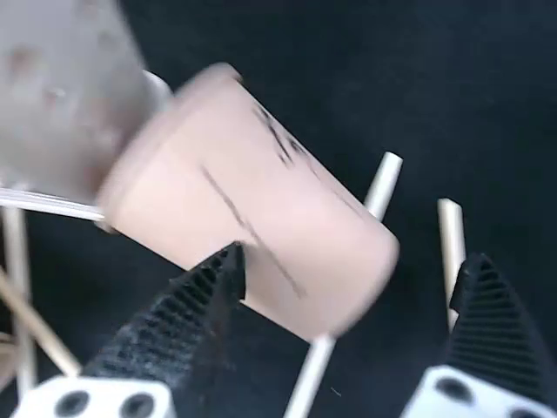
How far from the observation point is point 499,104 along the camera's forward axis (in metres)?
0.18

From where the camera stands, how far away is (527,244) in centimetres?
17.8

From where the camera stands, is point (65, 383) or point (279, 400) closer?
point (65, 383)

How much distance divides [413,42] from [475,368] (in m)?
0.15

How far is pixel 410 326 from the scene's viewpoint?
0.583 ft

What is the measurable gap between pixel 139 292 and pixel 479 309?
0.469 feet

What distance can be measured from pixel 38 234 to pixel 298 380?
0.455 ft

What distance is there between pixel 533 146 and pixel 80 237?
21.4 cm

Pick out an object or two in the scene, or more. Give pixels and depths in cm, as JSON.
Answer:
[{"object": "stray chopstick", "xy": [380, 185], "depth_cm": 18.2}]

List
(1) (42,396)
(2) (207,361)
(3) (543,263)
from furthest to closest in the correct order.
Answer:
(3) (543,263) > (2) (207,361) > (1) (42,396)

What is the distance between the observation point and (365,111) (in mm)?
185

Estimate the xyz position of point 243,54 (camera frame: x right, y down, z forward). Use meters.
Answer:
(-0.014, -0.072, 0.189)

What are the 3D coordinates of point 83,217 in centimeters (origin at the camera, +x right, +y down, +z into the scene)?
(-9.0, 0.6, 18.7)

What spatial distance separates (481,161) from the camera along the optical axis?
18.1 cm

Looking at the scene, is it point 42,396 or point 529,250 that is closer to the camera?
point 42,396

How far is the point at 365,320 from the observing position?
0.18 meters

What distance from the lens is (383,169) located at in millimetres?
183

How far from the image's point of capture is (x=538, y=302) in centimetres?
17.6
